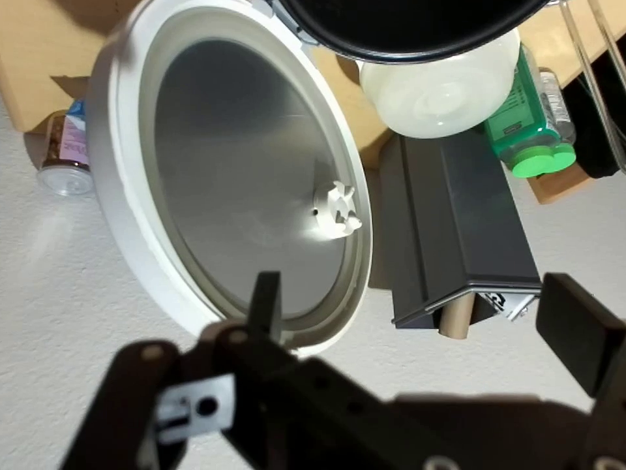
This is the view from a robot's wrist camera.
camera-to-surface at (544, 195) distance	103.1 centimeters
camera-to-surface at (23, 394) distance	67.7 centimeters
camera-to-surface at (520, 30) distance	69.6 centimeters
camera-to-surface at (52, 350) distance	71.0 centimeters
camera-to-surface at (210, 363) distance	11.2 centimeters
